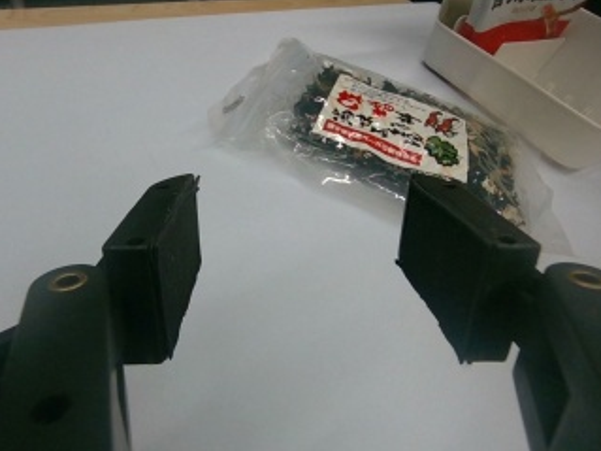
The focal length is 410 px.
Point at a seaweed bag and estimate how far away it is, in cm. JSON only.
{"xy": [326, 110], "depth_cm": 33.2}
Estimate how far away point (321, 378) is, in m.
0.21
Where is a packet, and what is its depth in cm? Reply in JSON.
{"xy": [503, 21], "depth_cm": 41.9}
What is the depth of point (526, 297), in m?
0.07
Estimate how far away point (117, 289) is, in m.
0.08
